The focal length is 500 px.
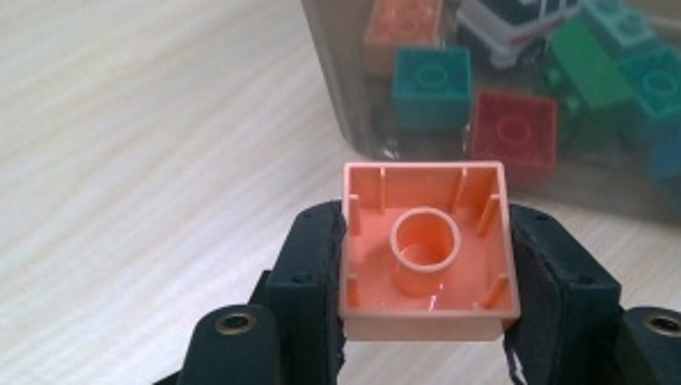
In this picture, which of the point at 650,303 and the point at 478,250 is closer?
the point at 478,250

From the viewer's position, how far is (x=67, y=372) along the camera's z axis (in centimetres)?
18.4

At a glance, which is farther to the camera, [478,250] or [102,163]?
[102,163]

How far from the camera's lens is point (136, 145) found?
0.241m

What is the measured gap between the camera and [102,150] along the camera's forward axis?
241 millimetres

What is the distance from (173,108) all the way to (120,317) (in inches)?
4.15

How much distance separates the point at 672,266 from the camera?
18.1 centimetres

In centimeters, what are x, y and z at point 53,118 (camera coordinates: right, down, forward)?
(-13.9, -3.6, 25.6)

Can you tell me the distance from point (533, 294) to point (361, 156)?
149 millimetres

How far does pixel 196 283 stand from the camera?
199mm

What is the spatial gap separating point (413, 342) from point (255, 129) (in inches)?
4.87

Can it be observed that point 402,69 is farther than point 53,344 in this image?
No

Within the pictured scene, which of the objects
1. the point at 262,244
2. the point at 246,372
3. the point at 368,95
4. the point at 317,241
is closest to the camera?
the point at 246,372

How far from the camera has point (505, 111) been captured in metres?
0.161

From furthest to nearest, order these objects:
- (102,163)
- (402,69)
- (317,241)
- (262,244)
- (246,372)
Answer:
1. (102,163)
2. (262,244)
3. (402,69)
4. (317,241)
5. (246,372)

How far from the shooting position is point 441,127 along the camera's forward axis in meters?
0.183

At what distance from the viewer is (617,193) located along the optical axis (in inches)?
7.15

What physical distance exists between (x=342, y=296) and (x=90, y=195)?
17.6 centimetres

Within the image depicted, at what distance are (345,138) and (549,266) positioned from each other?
0.161 meters

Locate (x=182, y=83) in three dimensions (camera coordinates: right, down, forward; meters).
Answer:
(-0.079, -0.054, 0.260)

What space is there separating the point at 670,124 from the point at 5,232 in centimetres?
25.5

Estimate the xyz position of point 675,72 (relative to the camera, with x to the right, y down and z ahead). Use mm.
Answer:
(87, -31, 124)

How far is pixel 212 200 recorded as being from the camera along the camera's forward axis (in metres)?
0.219
